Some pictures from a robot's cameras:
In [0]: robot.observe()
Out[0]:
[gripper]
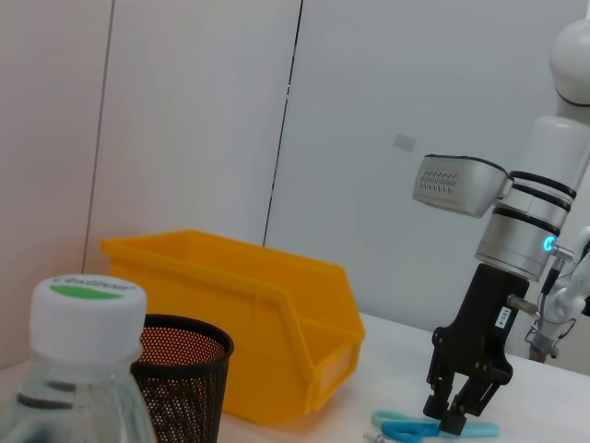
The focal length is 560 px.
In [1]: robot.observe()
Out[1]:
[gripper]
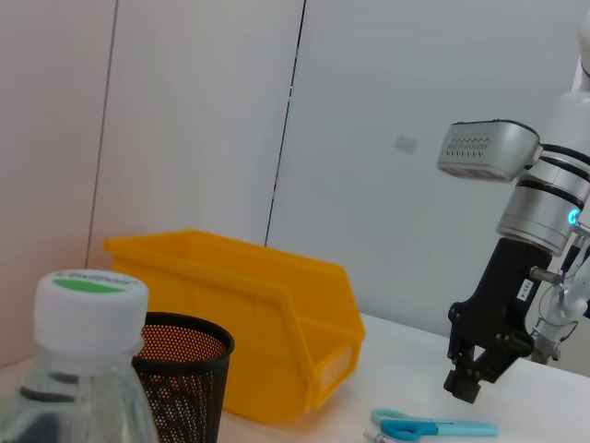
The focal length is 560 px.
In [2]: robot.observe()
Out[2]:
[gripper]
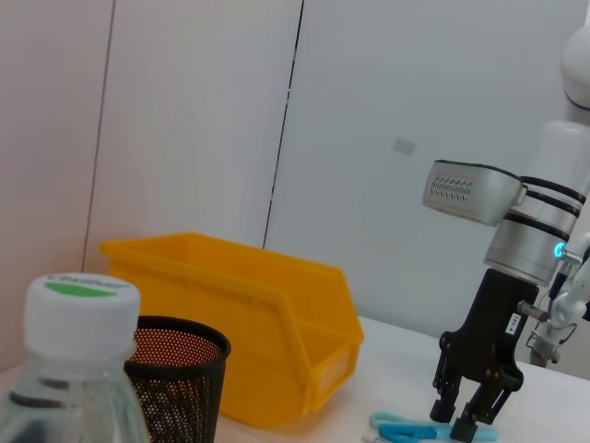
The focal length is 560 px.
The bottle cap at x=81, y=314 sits 15.5cm from the camera.
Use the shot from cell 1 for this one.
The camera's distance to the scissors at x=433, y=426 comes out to 49.7cm.
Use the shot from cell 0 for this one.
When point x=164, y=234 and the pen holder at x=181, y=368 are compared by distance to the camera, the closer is the pen holder at x=181, y=368.
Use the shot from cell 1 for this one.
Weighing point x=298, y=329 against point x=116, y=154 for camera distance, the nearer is point x=298, y=329.
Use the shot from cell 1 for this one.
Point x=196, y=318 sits 37.9cm from the camera.
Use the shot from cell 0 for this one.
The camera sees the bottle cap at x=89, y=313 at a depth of 15.4cm.
